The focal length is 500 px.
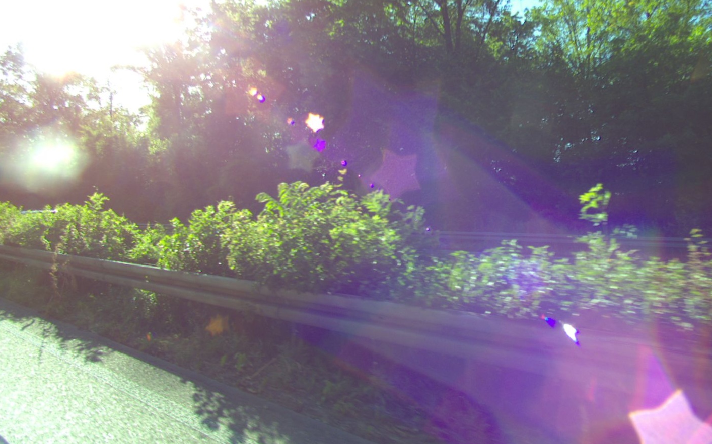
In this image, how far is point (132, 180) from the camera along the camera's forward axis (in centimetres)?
4532

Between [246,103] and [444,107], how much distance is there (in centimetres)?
2180

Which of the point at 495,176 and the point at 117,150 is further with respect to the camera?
the point at 117,150

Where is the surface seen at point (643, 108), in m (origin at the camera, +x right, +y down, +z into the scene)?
(10.66, -4.07, 17.66)

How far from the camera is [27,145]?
76.5 meters

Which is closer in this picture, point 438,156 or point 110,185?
point 438,156

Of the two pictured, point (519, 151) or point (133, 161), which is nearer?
point (519, 151)

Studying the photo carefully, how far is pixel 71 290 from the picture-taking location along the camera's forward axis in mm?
10909

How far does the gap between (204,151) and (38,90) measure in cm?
5668

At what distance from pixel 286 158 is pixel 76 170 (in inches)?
760

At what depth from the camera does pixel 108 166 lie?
50.7 m

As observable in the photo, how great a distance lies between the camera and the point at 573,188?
67.2ft

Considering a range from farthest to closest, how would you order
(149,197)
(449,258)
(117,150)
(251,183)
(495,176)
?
1. (117,150)
2. (149,197)
3. (251,183)
4. (495,176)
5. (449,258)

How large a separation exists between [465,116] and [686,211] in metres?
9.87

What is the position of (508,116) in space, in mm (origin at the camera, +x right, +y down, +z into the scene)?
(6510, -4372, 20735)

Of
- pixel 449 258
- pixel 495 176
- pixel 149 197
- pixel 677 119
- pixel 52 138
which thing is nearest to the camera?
pixel 449 258

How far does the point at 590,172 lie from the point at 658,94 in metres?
3.92

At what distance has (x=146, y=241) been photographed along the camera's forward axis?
30.0 feet

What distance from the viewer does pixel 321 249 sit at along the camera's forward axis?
493 centimetres

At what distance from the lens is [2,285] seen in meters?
10.5

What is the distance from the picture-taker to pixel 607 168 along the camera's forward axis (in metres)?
18.4

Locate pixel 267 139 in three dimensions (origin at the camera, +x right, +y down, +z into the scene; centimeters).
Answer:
(-853, -786, 4945)

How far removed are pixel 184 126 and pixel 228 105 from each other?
17.4m
